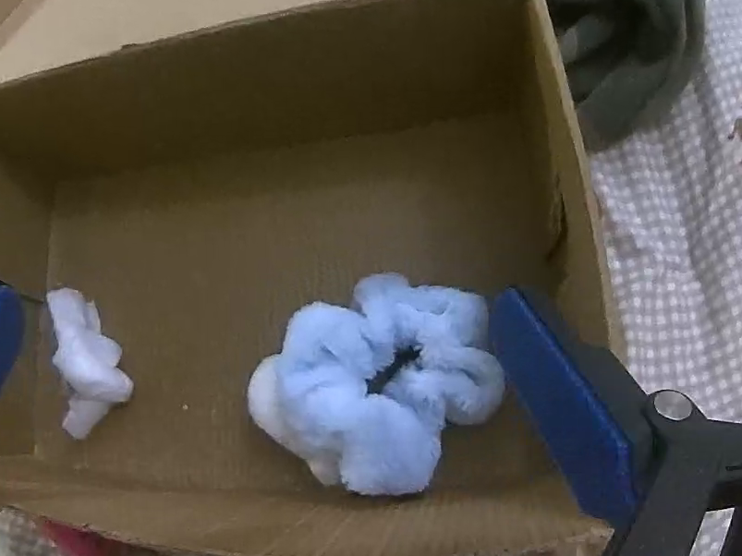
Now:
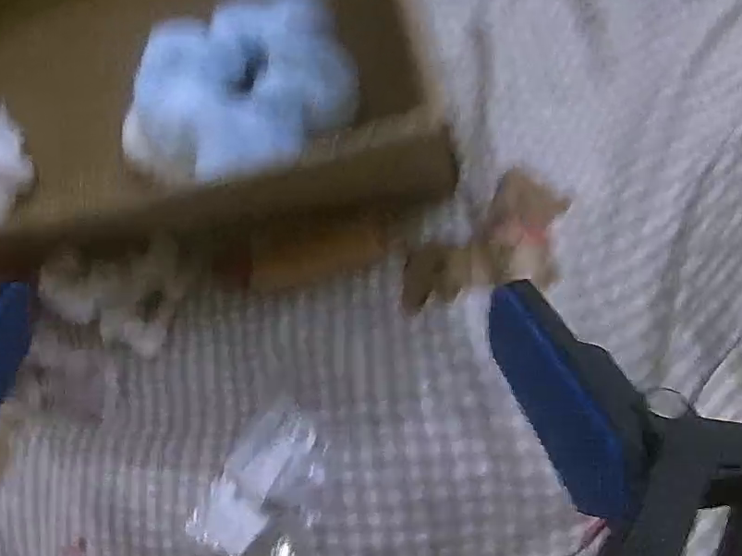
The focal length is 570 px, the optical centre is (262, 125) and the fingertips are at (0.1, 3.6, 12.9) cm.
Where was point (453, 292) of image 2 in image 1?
out of view
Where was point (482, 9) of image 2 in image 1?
[622, 295]
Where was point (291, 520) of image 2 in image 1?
out of view
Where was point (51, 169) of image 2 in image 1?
[150, 389]
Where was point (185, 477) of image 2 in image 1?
out of view
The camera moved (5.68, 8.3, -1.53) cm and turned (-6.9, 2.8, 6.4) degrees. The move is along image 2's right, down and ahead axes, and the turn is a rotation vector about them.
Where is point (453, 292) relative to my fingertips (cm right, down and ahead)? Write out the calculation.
Same point in image 1: out of view, so can't triangulate
Depth ≈ 18.5 cm
Right of the camera ≈ 6.7 cm
Down from the camera ≈ 5.8 cm
From the fingertips = (right, down, depth) − fingertips = (6.7, 5.8, 18.5) − (0.1, 3.6, 12.9) = (6.6, 2.2, 5.6) cm
Between the fingers? no
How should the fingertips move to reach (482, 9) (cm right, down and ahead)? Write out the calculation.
Same point in image 1: (622, 295)
Lens distortion: too large to triangulate
Depth ≈ 23.6 cm
Right of the camera ≈ 9.8 cm
Down from the camera ≈ -5.1 cm
From the fingertips = (right, down, depth) − fingertips = (9.8, -5.1, 23.6) − (0.1, 3.6, 12.9) = (9.7, -8.7, 10.7) cm
Between the fingers? no
